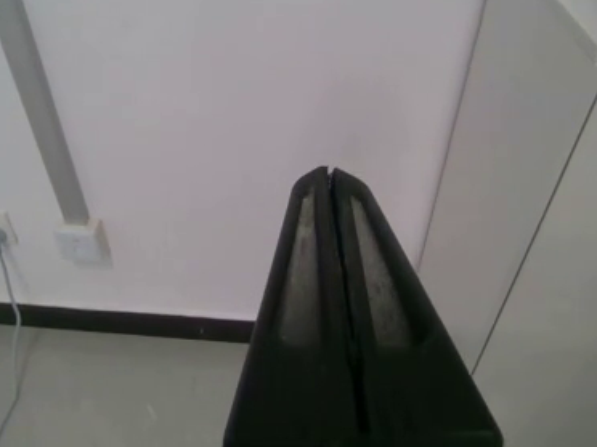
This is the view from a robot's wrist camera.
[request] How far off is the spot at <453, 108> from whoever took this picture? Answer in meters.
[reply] 0.719
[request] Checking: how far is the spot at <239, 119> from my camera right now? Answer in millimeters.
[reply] 752
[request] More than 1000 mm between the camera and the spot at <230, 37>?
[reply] No
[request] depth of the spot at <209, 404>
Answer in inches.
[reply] 39.8
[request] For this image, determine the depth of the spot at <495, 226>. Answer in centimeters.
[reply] 56.6
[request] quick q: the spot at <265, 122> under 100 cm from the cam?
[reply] Yes
